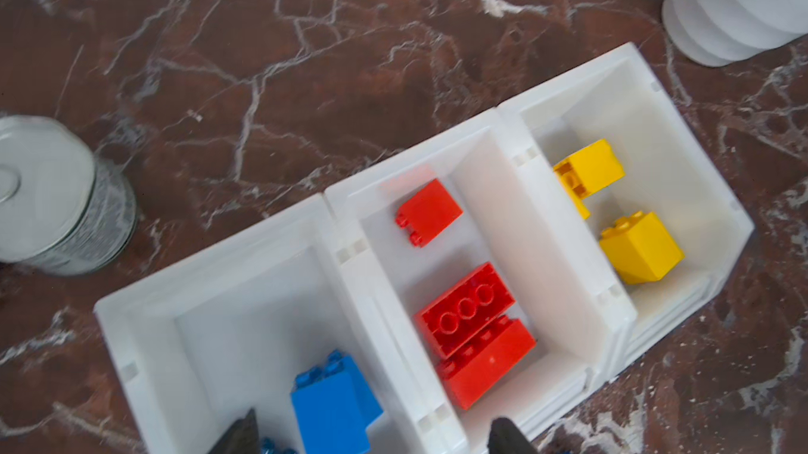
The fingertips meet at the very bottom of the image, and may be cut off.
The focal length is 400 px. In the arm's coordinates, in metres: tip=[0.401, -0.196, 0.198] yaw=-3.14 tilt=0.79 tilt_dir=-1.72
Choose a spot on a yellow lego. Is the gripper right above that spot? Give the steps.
Yellow lego: pixel (643, 252)
Spot straight below the gripper: (334, 394)
Error right in the picture: about 0.225 m
Error up in the picture: about 0.083 m
Picture right, in the arm's axes = (cos(yaw), sin(yaw)) = (cos(-3.14), sin(-3.14)) = (-1.000, -0.002)
Picture up, in the arm's axes = (-sin(yaw), cos(yaw)) = (0.002, -1.000)
Move = error right * picture right + error up * picture up = 0.225 * (-1.000, -0.002) + 0.083 * (0.002, -1.000) = (-0.225, -0.083) m
New position = tip + move = (0.401, -0.196) + (-0.225, -0.083) = (0.176, -0.279) m
Distance to move = sqrt((-0.225)^2 + (-0.083)^2) = 0.240 m
Lined up (within 0.02 m)? 0.240 >= 0.02, so no
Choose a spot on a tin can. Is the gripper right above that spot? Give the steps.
Tin can: pixel (36, 203)
Spot straight below the gripper: (334, 394)
Error right in the picture: about -0.163 m
Error up in the picture: about 0.091 m
Picture right, in the arm's axes = (cos(yaw), sin(yaw)) = (cos(-3.14), sin(-3.14)) = (-1.000, -0.002)
Picture up, in the arm's axes = (-sin(yaw), cos(yaw)) = (0.002, -1.000)
Move = error right * picture right + error up * picture up = -0.163 * (-1.000, -0.002) + 0.091 * (0.002, -1.000) = (0.163, -0.091) m
New position = tip + move = (0.401, -0.196) + (0.163, -0.091) = (0.564, -0.287) m
Distance to move = sqrt(0.163^2 + (-0.091)^2) = 0.187 m
Lined up (within 0.02 m)? 0.187 >= 0.02, so no
